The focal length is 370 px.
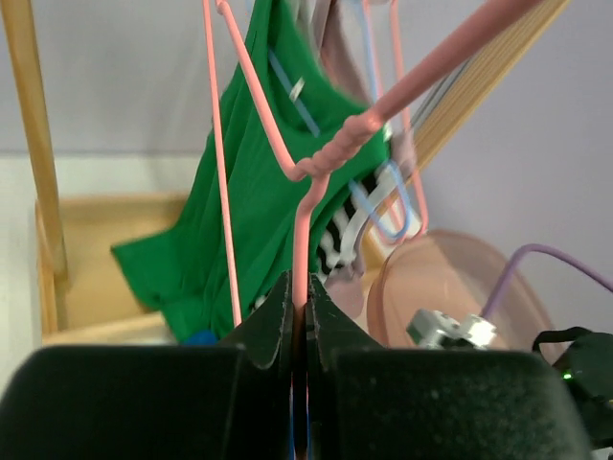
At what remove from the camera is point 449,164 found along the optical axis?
38.36 inches

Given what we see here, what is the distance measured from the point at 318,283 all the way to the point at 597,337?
25.4 cm

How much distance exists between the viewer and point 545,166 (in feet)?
2.566

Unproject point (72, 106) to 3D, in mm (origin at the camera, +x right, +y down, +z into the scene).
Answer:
(-387, -208, 607)

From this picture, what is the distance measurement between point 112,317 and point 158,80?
396 mm

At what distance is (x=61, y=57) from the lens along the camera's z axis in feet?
1.779

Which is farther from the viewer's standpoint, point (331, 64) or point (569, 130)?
point (569, 130)

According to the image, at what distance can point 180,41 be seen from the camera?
59.5 cm

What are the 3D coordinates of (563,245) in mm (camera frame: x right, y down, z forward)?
(535, 26, 772)

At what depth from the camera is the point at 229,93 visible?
497mm

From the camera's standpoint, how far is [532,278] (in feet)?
2.736

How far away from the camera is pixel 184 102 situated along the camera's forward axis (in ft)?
2.263

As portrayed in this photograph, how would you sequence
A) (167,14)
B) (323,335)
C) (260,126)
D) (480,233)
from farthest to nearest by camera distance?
(480,233), (167,14), (260,126), (323,335)

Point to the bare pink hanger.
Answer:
(335, 153)

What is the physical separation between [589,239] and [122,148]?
36.72 inches

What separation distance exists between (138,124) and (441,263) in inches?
25.76

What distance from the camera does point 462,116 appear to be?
0.539 m

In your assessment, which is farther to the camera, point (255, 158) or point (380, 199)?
point (255, 158)
